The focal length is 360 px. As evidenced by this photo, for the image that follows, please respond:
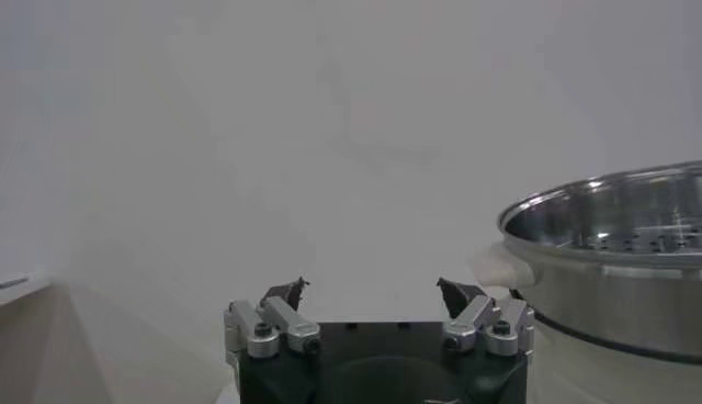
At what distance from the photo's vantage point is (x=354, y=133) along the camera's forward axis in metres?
0.58

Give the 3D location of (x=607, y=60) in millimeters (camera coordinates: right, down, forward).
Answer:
(410, -229, 575)

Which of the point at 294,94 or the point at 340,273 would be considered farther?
the point at 340,273

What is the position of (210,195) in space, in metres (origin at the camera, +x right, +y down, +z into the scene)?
(-0.229, -0.012, 0.578)

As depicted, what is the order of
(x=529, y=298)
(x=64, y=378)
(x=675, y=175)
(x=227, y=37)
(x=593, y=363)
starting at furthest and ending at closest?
1. (x=64, y=378)
2. (x=227, y=37)
3. (x=675, y=175)
4. (x=529, y=298)
5. (x=593, y=363)

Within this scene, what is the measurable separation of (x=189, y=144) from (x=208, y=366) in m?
0.39

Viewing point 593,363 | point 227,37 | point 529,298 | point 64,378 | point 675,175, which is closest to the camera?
point 593,363

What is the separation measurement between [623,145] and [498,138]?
0.22 meters

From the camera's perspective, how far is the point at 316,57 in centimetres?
55.3

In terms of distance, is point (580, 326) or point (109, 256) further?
point (109, 256)

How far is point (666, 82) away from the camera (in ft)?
1.90

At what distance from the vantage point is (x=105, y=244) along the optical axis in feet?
1.89

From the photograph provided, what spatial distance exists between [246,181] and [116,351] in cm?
37.5

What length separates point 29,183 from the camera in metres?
0.55

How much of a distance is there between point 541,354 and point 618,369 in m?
0.08

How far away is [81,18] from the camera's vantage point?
0.52 metres

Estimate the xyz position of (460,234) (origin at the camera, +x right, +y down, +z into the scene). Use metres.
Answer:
(0.187, 0.053, 0.627)

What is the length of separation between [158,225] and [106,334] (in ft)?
0.70

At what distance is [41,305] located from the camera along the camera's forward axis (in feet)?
1.92

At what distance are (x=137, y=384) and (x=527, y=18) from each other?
89.4 cm

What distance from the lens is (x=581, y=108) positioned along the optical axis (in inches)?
23.35

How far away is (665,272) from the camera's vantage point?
23.9 centimetres
